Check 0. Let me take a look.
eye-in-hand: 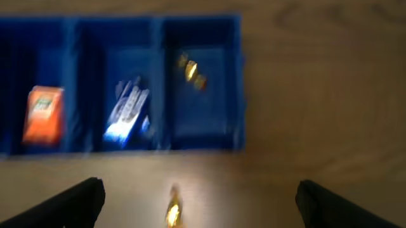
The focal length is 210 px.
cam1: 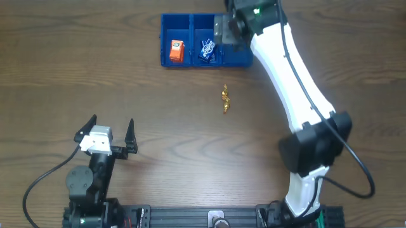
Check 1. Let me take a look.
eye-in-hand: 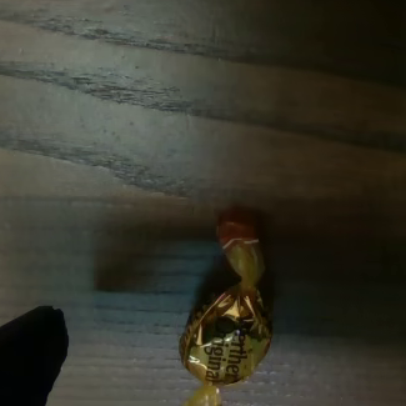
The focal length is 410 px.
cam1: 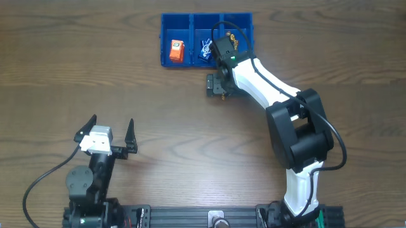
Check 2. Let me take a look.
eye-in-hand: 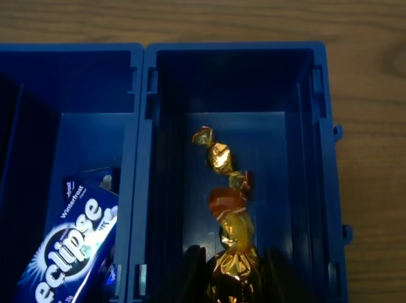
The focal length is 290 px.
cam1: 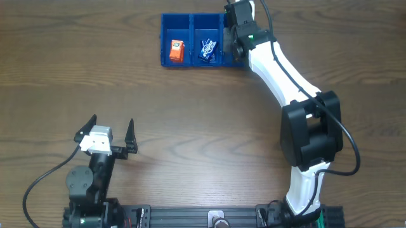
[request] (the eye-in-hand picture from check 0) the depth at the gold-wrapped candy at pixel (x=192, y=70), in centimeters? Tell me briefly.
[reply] Estimated at 31.5 centimeters.
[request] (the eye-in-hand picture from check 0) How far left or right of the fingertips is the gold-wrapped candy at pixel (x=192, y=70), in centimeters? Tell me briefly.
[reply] That's 2.0 centimeters left.
